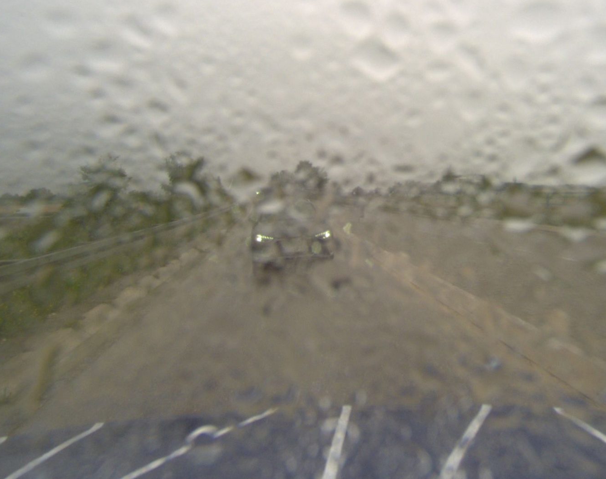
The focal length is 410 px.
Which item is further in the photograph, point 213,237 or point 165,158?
point 165,158

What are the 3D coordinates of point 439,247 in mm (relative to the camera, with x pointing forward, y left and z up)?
(10330, -3522, -193)

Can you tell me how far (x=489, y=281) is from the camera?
20.9ft

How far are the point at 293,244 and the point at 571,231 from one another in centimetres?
1047

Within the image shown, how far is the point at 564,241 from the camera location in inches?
558

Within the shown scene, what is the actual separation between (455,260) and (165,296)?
18.3 ft

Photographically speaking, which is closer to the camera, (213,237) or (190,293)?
(190,293)

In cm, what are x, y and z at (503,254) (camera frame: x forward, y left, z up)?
(907, -459, -34)

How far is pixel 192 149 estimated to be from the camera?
118 feet

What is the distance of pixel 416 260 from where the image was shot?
860 cm

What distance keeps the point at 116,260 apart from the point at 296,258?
363 centimetres

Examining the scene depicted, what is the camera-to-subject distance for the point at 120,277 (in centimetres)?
857

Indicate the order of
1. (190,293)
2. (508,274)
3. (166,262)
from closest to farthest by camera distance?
(508,274), (190,293), (166,262)

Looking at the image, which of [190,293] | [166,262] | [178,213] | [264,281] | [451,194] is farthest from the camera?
[451,194]

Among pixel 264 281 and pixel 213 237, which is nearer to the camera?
pixel 264 281

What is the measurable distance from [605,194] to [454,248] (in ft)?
37.6

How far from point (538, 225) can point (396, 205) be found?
16228 millimetres

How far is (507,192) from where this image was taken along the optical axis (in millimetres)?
22938

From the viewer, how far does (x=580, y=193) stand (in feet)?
58.1

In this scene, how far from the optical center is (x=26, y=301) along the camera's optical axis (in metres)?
5.70

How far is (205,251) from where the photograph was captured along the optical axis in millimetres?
12869

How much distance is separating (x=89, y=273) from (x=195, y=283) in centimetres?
198

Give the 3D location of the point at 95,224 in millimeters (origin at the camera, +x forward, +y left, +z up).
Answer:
(21498, 10000, 842)
